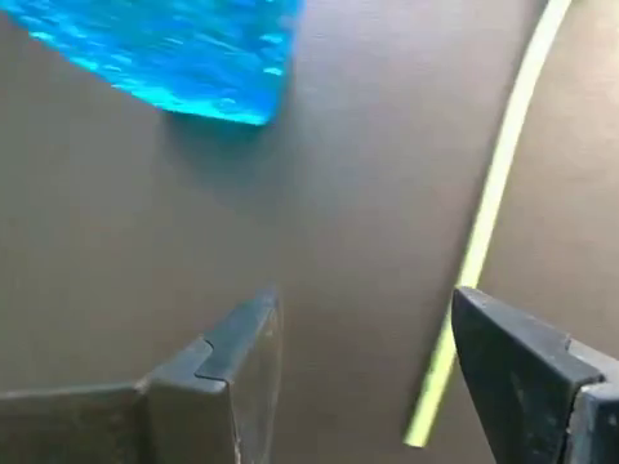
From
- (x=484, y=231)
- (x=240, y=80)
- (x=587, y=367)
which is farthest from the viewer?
(x=484, y=231)

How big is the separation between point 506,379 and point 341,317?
0.072m

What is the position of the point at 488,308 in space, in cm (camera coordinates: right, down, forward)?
(3.7, 1.6, 8.4)

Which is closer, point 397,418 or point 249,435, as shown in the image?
point 249,435

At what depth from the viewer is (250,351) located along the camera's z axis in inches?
2.84

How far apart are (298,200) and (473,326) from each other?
3.17 inches

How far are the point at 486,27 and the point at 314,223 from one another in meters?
0.107

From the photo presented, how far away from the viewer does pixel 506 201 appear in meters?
0.147

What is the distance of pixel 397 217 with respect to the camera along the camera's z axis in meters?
0.147

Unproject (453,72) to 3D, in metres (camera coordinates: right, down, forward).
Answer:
(0.056, -0.062, 0.159)

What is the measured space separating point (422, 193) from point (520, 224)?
0.037m

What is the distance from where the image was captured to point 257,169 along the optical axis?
0.153 m

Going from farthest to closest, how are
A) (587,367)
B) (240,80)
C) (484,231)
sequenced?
(484,231)
(240,80)
(587,367)

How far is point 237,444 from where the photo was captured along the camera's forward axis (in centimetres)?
6.4

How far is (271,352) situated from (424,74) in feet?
0.406

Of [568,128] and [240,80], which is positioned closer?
[240,80]

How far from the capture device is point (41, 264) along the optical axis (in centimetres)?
14.9

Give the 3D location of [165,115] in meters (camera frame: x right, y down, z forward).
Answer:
(-0.053, -0.043, 0.160)

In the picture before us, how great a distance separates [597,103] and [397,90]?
0.079 metres

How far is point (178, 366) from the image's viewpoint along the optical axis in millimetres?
65

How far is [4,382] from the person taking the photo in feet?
0.463

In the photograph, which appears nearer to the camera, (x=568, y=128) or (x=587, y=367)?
(x=587, y=367)

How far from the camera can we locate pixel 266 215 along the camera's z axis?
14.9 centimetres
